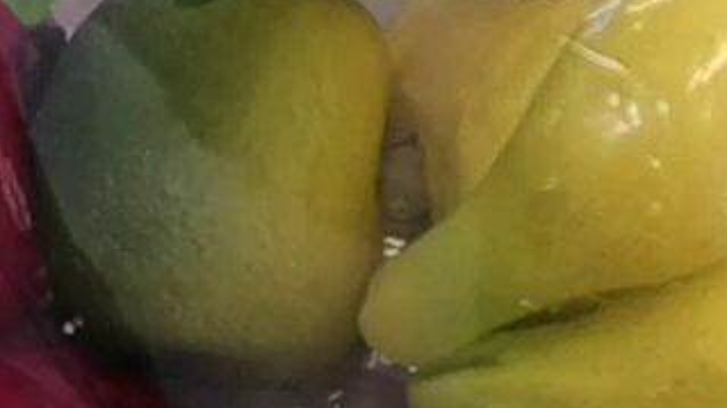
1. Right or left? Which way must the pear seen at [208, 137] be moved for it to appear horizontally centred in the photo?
right
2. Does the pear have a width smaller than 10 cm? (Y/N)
Y
